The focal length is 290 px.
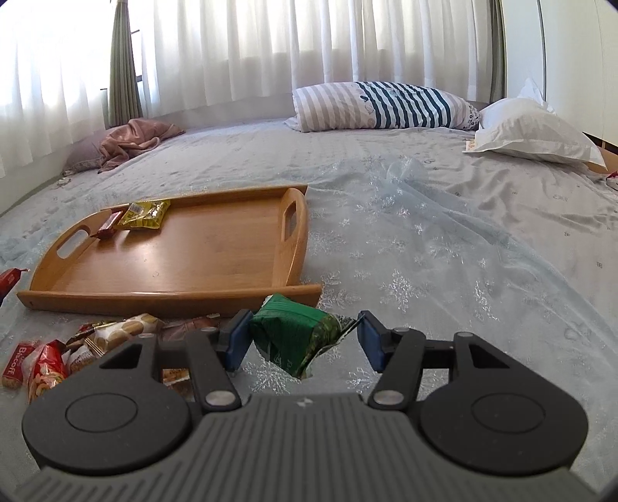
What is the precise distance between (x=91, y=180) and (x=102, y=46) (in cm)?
107.3

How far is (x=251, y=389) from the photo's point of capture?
0.168 meters

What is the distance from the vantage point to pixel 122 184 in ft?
2.100

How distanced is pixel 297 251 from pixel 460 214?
0.220 meters

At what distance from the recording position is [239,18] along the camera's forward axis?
1.215m

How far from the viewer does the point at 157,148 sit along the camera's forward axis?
108.6 cm

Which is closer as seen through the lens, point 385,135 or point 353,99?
point 385,135

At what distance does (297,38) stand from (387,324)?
5.300ft

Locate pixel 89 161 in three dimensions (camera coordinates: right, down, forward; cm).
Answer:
(-96.0, -38.0, 96.8)

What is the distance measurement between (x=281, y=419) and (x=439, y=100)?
1435 millimetres

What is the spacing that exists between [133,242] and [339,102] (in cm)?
99.9

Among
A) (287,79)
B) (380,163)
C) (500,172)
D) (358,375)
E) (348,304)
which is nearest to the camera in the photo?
(358,375)

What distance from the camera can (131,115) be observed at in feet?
4.423

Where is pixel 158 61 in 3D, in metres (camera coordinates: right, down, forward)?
(-0.890, -1.122, 1.301)

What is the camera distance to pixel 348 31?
1248mm

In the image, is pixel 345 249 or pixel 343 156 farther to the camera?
pixel 343 156

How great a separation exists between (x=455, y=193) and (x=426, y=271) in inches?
10.18

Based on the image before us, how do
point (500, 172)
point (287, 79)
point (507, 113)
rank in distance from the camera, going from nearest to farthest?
point (500, 172)
point (507, 113)
point (287, 79)

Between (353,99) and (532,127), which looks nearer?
(532,127)

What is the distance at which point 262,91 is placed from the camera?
1.459m

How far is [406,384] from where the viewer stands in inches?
2.43

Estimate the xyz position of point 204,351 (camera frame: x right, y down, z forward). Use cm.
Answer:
(-3.1, 3.1, 7.9)

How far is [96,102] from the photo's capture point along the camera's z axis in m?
1.113
